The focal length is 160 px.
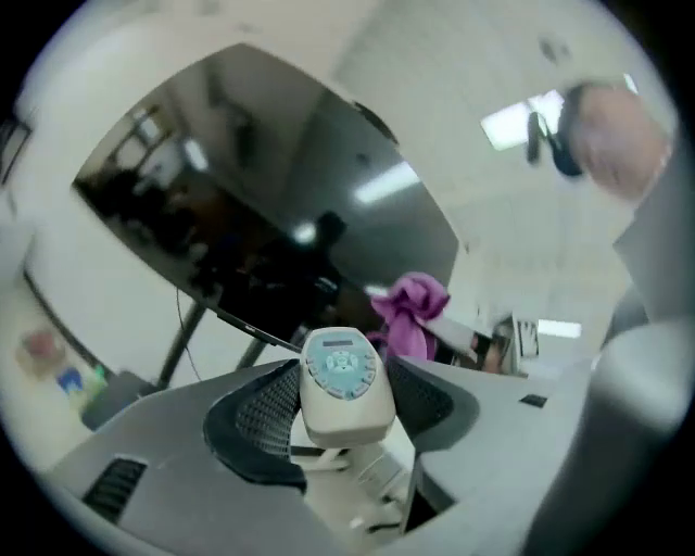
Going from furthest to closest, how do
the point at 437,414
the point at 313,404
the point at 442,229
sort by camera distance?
the point at 442,229, the point at 313,404, the point at 437,414

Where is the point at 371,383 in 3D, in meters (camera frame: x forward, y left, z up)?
(0.077, -0.014, -0.057)

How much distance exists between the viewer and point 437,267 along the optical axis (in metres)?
0.618

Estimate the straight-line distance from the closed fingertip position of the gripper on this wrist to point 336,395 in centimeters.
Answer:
4.3

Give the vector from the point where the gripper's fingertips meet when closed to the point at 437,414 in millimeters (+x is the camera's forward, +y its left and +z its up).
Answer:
(-64, -26, 1)

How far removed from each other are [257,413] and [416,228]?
622mm

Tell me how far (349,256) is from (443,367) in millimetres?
375

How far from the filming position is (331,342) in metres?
0.095

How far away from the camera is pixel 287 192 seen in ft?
1.125

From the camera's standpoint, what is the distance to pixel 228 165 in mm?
273

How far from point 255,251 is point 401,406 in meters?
0.351

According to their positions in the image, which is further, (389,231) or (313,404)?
(389,231)

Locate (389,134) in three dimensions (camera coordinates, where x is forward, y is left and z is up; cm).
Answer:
(51.3, -17.0, 55.9)

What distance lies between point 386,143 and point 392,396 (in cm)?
68.8

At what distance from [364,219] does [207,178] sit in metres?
0.396

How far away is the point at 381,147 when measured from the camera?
1.558 feet

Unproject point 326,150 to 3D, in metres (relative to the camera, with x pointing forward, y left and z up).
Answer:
(0.380, 0.054, 0.343)

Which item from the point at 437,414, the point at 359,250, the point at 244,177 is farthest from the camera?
the point at 359,250

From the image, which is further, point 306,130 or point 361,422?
point 306,130

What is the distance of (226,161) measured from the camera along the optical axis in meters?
0.269

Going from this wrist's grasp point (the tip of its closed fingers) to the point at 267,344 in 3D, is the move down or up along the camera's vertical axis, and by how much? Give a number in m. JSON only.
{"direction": "down", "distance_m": 0.166}

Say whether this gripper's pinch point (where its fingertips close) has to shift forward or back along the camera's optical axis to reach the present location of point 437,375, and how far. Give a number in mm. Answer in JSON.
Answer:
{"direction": "back", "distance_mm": 53}

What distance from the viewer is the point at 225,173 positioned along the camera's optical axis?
0.272 m

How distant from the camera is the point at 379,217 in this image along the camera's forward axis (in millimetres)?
470

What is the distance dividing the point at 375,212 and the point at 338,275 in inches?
8.66

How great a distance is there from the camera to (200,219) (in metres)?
0.257

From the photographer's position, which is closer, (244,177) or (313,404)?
(313,404)
